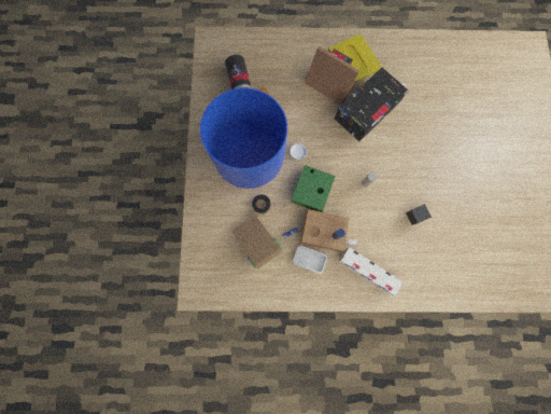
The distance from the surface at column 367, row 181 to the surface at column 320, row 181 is 14.4cm.
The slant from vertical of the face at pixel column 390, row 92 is 90°.
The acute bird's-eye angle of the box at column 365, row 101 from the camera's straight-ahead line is 42°.
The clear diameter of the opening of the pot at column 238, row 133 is 22.7cm.
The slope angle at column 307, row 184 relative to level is 0°.
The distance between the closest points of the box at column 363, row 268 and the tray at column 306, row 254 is 3.7cm.
